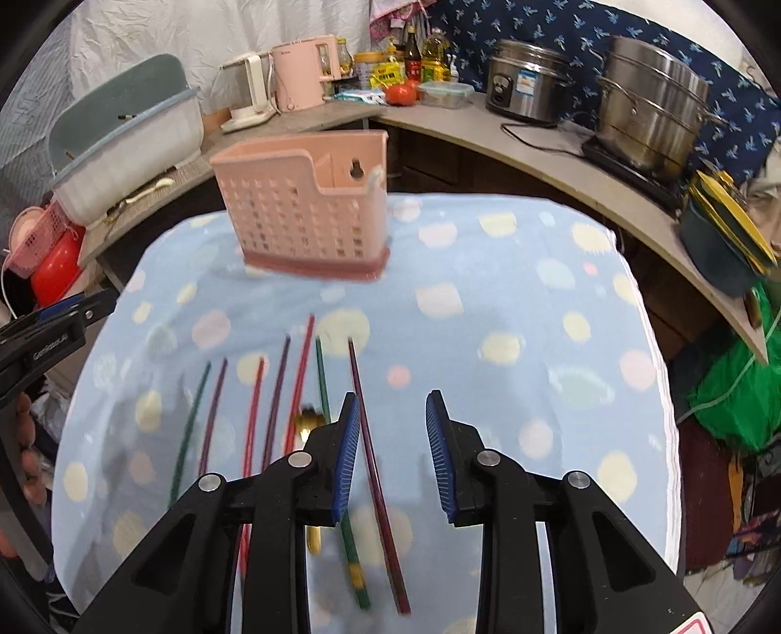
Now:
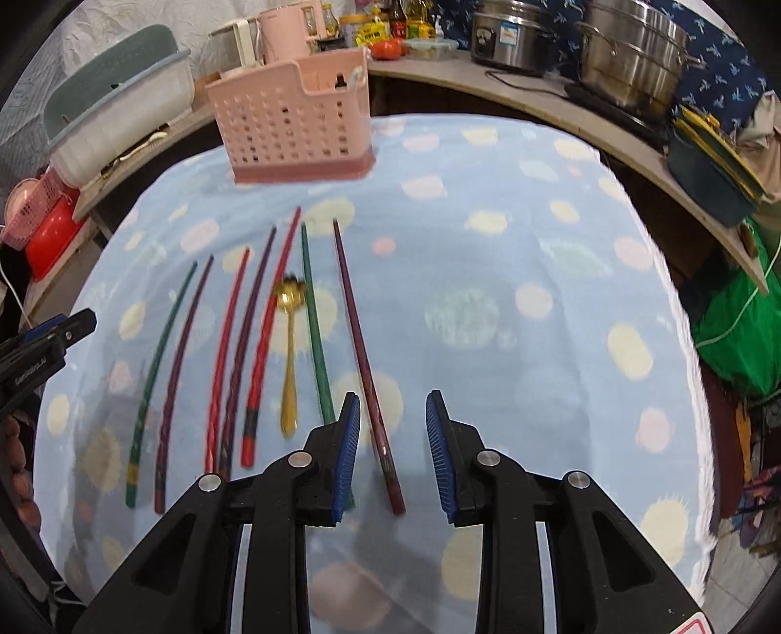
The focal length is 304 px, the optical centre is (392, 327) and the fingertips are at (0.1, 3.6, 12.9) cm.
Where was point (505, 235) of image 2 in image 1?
[517, 364]
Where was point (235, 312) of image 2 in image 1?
[255, 432]
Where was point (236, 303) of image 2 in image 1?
[255, 422]
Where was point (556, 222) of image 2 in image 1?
[567, 341]
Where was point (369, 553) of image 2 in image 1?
out of view
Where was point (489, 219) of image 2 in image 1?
[503, 343]
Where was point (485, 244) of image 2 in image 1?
[496, 374]
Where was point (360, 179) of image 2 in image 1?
[375, 281]
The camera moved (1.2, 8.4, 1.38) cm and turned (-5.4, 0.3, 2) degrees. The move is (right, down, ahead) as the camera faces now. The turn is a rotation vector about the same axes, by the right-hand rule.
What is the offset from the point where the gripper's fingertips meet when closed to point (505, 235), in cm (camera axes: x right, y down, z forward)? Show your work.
Match in image 1: (517, 364)
Lens distortion: too large to triangulate
Depth by eye ≈ 24.2 cm
Right of the camera ≈ 9.8 cm
Down from the camera ≈ -8.0 cm
From the fingertips = (right, down, depth) − fingertips = (9.8, -8.0, 24.2) − (0.1, 3.6, 12.9) = (9.7, -11.6, 11.3) cm
Is that point where the fingertips would close? no
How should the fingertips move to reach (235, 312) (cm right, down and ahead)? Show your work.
Match in image 1: (255, 432)
Lens distortion: too large to triangulate
Depth by eye ≈ 22.4 cm
Right of the camera ≈ -12.9 cm
Down from the camera ≈ -1.3 cm
From the fingertips = (right, down, depth) − fingertips = (-12.9, -1.3, 22.4) − (0.1, 3.6, 12.9) = (-13.0, -4.9, 9.5) cm
Is that point where the fingertips would close? no
